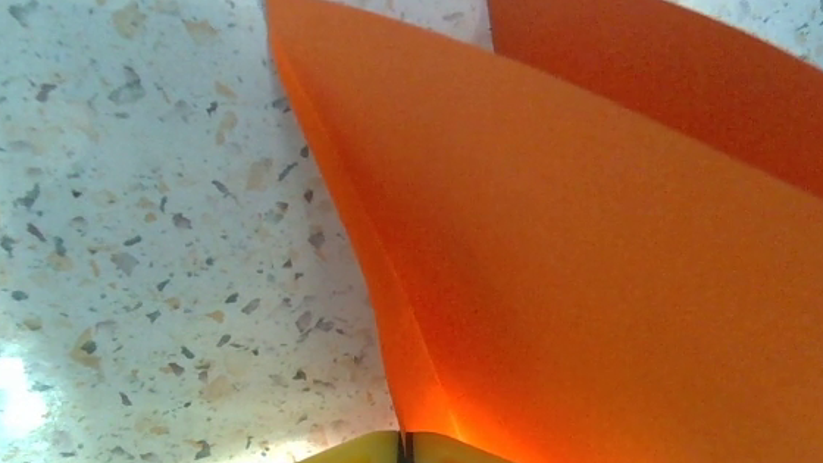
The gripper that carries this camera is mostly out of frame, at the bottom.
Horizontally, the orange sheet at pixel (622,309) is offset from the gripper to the right.
